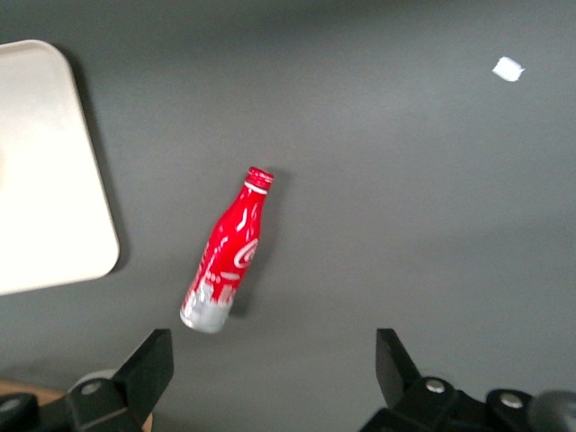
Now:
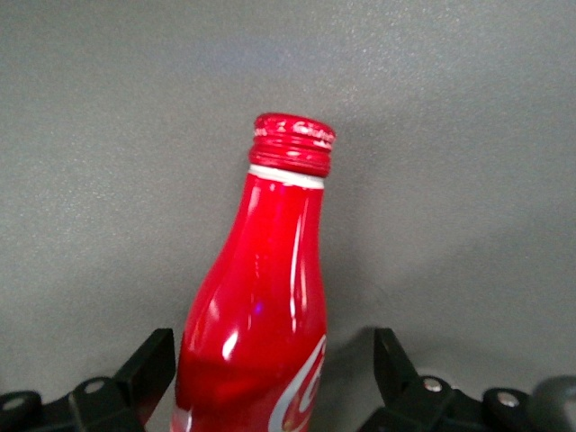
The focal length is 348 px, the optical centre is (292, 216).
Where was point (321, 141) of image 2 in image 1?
[268, 180]
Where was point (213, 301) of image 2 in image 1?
[221, 223]
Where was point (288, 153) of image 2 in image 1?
[257, 181]
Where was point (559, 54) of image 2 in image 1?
[358, 165]
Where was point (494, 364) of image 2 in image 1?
[316, 272]
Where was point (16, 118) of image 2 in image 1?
[161, 145]
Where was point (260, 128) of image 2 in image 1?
[250, 171]
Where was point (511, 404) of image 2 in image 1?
on the gripper
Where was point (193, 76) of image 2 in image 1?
[228, 145]
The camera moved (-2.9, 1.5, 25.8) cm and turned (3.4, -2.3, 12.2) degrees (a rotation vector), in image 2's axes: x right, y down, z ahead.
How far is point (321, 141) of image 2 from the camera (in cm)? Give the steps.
In image 1: (268, 180)
Lens distortion: small
Corrected for the turn = (268, 180) rotated by (-3.4, 2.3, -12.2) degrees = (277, 205)
Parallax in y = 205 - 141 = 64 px
Pixels from centre = 205 - 216 = -11 px
Depth = (focal length * move down - pixels from centre * move ahead) / parallax = (348 * 1.5 - (-11) * 25.8) / 64 = (522 - (-283.8)) / 64 = 805.8 / 64 = 12.6 cm
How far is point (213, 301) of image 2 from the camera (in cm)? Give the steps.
In image 1: (221, 223)
Lens distortion: small
Corrected for the turn = (221, 223) rotated by (-3.4, 2.3, -12.2) degrees = (240, 257)
Parallax in y = 257 - 301 = -44 px
Pixels from centre = 257 - 216 = 41 px
Depth = (focal length * move down - pixels from centre * move ahead) / parallax = (348 * 1.5 - 41 * 25.8) / (-44) = (522 - 1057.8) / (-44) = -535.8 / (-44) = 12.2 cm
